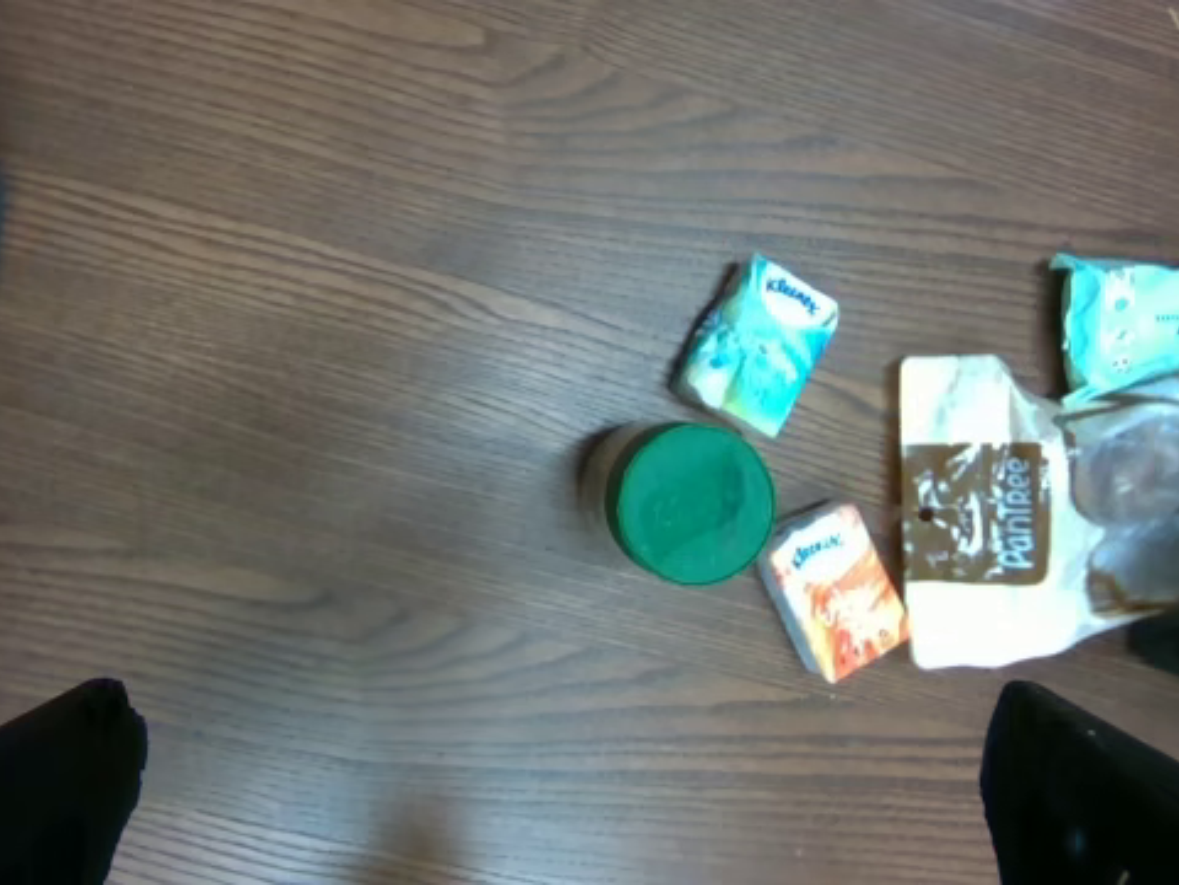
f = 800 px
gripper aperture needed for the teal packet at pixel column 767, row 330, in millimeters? 56
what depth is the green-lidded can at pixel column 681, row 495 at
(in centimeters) 31.5
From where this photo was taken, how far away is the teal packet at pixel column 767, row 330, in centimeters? 37.4
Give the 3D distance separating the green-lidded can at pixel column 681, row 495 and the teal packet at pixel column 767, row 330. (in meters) 0.107
